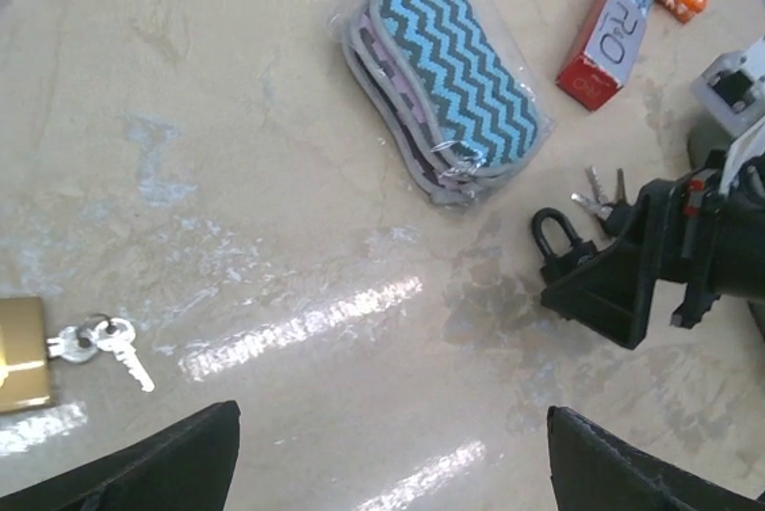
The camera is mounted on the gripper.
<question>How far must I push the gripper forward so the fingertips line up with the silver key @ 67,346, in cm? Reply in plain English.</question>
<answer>9.9 cm ahead.</answer>
